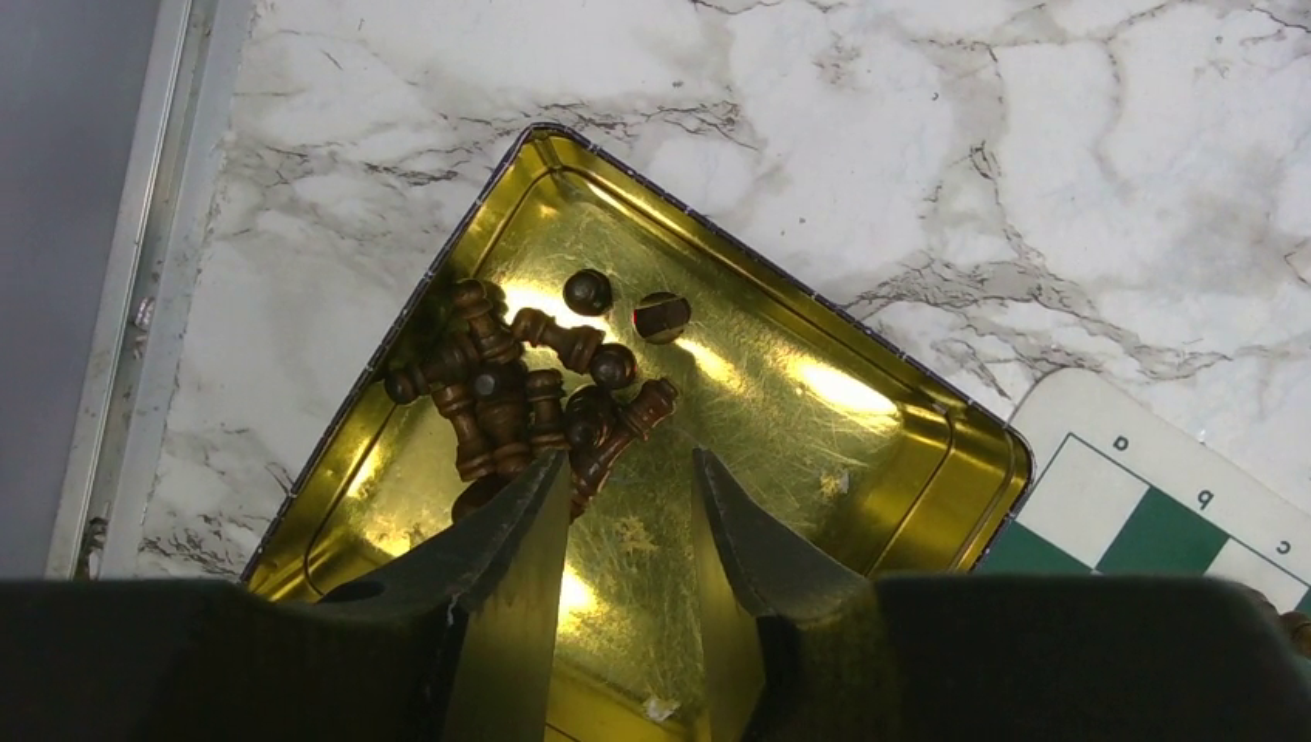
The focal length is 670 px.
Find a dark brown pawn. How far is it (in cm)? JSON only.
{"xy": [575, 340], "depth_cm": 22.2}
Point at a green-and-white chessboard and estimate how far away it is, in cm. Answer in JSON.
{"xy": [1140, 506], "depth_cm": 24.1}
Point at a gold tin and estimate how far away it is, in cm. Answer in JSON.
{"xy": [858, 447], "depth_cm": 23.4}
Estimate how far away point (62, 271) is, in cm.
23.0
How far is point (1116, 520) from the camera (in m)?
0.241
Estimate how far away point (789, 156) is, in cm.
22.7
